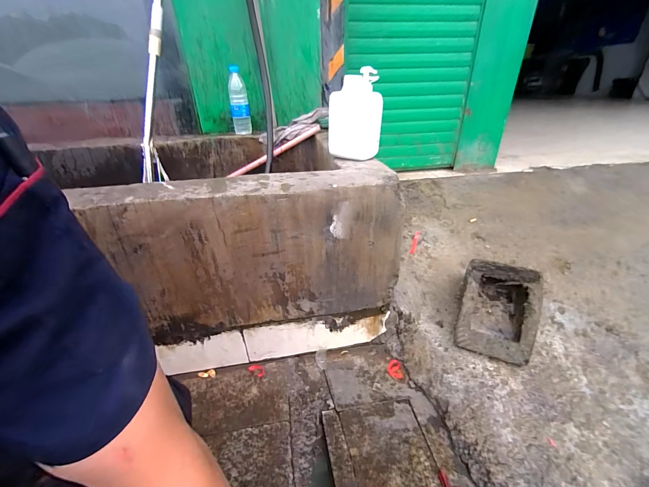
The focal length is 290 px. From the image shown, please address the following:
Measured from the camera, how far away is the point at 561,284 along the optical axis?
88.1 cm

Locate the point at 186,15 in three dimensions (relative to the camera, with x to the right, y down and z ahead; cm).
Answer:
(-45.9, -75.7, 95.9)

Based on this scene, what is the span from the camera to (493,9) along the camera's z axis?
4.016 ft

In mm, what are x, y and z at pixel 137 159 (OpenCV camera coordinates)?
(-714, -322, 1102)

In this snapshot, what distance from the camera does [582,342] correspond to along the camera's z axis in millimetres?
738

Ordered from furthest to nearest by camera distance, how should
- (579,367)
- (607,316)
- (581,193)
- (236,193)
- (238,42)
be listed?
1. (581,193)
2. (238,42)
3. (607,316)
4. (579,367)
5. (236,193)

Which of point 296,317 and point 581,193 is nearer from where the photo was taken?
point 296,317

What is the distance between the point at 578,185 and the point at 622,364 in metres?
0.983

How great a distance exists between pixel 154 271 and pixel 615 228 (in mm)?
1517

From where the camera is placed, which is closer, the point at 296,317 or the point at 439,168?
the point at 296,317

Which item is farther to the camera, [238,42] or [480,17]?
[480,17]

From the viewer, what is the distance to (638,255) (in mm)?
957

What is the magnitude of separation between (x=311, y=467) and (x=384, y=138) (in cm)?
129.9

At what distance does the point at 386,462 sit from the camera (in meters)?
0.610

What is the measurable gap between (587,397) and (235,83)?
1.361 m

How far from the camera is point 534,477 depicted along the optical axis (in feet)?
1.783

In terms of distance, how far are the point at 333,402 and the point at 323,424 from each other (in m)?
0.058

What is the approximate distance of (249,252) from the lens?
0.641m

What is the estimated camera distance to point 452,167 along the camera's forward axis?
1513 mm

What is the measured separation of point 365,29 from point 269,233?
3.478 ft

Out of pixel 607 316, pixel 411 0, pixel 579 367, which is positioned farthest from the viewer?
pixel 411 0

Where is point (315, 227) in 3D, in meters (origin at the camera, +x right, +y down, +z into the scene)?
(-0.020, -0.035, 0.635)

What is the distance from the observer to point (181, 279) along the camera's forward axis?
2.141 ft
